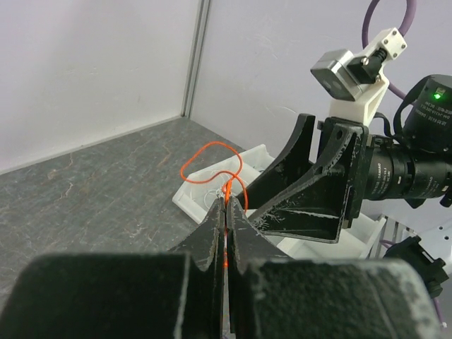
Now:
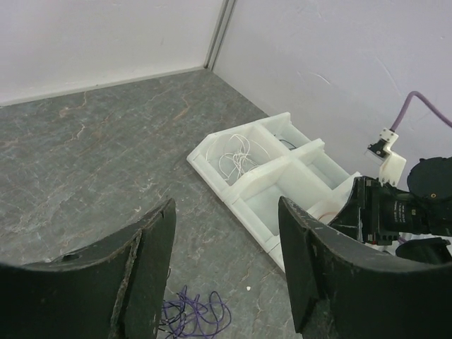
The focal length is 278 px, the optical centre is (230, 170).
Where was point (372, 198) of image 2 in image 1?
moved
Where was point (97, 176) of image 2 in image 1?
[87, 229]
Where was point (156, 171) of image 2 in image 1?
[144, 216]
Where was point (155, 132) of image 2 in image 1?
[140, 180]
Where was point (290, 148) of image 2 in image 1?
hidden
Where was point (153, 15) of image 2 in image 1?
[128, 77]
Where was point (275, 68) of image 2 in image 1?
[246, 107]
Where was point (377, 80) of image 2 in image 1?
hidden
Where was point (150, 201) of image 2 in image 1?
[140, 245]
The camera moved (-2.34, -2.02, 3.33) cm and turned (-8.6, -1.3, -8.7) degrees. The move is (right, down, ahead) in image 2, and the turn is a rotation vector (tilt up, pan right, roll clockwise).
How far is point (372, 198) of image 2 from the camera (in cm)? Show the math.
Same point in image 1: it moved, so can't triangulate
Depth by eye ≈ 38.7 cm
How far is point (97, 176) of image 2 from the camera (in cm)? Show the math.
Same point in image 1: (87, 229)
Lens distortion: small
Without the rotation = (87, 229) rotated by (8.6, 1.3, 8.7) degrees = (93, 165)
Parallax in y = 165 - 176 = -11 px
Pixels from centre = 165 - 170 = -5 px
Depth = (focal length × move down - pixels from centre × move ahead) / parallax = (278 × (-2.02) - (-5) × 3.33) / (-11) = (-561.56 - (-16.65)) / (-11) = -544.91 / (-11) = 49.5 cm
